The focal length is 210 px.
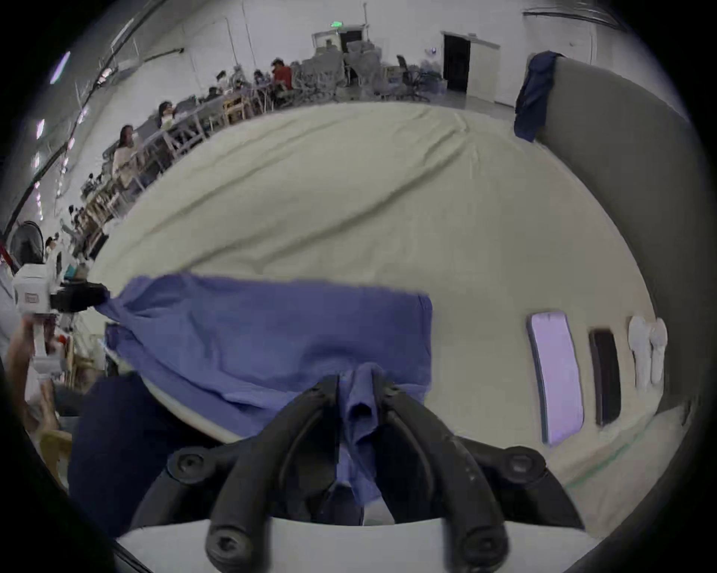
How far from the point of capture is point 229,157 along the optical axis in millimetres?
566

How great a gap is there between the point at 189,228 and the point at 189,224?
0.054 ft

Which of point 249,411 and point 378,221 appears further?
point 378,221

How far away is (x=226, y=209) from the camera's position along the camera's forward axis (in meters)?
0.370

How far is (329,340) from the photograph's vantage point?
205 millimetres

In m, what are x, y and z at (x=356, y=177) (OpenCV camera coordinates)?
(-0.004, -0.214, 0.380)

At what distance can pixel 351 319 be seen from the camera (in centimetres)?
21.5

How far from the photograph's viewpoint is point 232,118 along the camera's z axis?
3.438m

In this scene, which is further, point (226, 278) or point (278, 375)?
point (226, 278)

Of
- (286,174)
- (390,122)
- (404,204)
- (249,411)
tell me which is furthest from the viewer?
(390,122)

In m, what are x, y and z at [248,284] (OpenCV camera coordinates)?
(-0.145, -0.004, 0.255)

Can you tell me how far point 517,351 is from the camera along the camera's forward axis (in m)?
0.187

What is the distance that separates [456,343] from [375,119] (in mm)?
791

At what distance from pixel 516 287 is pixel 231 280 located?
1.261 ft

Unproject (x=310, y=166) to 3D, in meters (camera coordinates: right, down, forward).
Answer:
(-0.111, -0.274, 0.426)

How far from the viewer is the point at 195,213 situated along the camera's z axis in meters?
0.387

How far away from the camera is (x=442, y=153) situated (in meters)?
0.430

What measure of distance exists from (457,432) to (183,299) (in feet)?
1.280

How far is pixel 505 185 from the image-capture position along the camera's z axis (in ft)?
1.164

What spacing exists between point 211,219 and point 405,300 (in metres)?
0.412

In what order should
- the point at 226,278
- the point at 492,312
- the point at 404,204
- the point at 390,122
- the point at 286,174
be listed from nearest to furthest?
the point at 492,312
the point at 226,278
the point at 404,204
the point at 286,174
the point at 390,122

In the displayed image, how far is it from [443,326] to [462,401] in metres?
0.082

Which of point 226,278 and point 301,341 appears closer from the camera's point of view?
point 301,341
